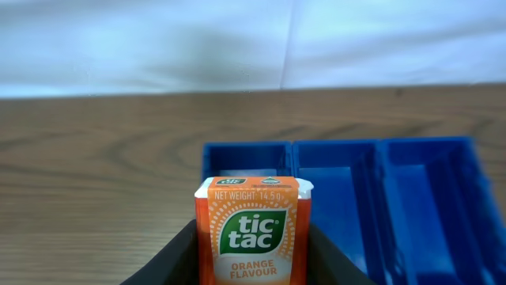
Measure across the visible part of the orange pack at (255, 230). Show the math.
True span ≈ 3.0 cm
Edge pixels: (198, 230), (307, 230)
Apparent span = 307 − 198 = 109 px
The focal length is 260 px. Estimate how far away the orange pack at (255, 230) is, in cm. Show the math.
Distance from the camera = focal length × true span / apparent span = 260 × 3.0 / 109 = 7.2 cm
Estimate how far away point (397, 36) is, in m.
0.258
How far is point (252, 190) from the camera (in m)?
0.068
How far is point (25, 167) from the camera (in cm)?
35.0
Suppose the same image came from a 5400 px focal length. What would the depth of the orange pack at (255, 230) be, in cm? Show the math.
Distance from the camera = focal length × true span / apparent span = 5400 × 3.0 / 109 = 148.6 cm
